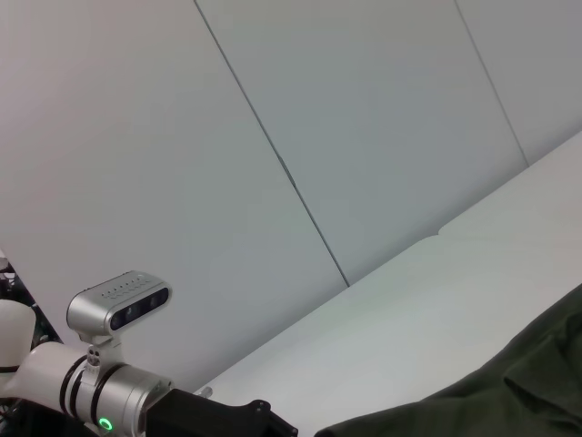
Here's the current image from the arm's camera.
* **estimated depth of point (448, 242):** 826 mm
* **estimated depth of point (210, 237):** 817 mm
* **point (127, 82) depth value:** 762 mm
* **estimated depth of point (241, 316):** 842 mm
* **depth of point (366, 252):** 895 mm
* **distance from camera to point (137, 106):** 769 mm
